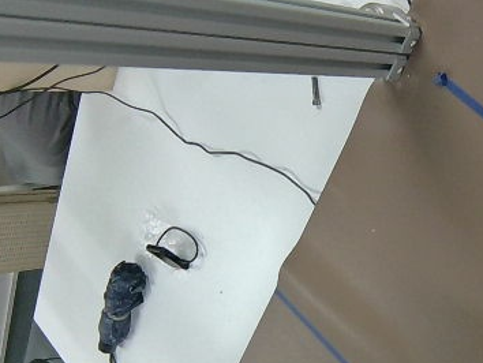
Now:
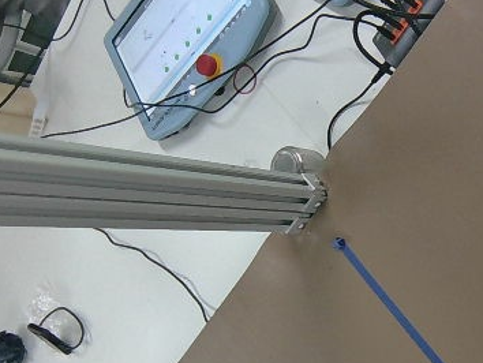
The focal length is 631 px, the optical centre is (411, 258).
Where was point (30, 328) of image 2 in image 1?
[149, 249]
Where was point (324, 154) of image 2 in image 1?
[403, 6]
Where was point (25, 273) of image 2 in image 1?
[131, 203]
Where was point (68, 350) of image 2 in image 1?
[186, 264]
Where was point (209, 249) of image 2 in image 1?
[303, 134]
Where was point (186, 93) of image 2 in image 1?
out of view
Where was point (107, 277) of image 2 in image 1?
[209, 188]
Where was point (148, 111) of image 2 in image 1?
hidden
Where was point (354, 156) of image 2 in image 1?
out of view
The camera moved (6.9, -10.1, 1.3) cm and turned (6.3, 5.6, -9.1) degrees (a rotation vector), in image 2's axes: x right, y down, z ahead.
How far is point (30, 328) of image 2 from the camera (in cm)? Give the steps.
In image 1: (149, 249)
Lens distortion: small
Without the rotation = (149, 249) rotated by (-6.3, -5.6, 9.1) degrees = (73, 271)
Disparity in y = 271 - 328 = -57 px
Pixels from centre = 271 - 258 = 13 px
Depth = (focal length × move down - pixels from centre × move ahead) / disparity = (631 × (-10.1) - 13 × 1.3) / (-57) = (-6373.1 - 16.9) / (-57) = -6390 / (-57) = 112.1 cm
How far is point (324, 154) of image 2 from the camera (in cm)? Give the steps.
In image 1: (403, 6)
Lens distortion: small
Without the rotation = (403, 6) rotated by (-6.3, -5.6, 9.1) degrees = (376, 80)
Disparity in y = 80 - 154 = -74 px
Pixels from centre = 80 - 258 = -178 px
Depth = (focal length × move down - pixels from centre × move ahead) / disparity = (631 × (-10.1) - (-178) × 1.3) / (-74) = (-6373.1 - (-231.4)) / (-74) = -6141.7 / (-74) = 83.0 cm
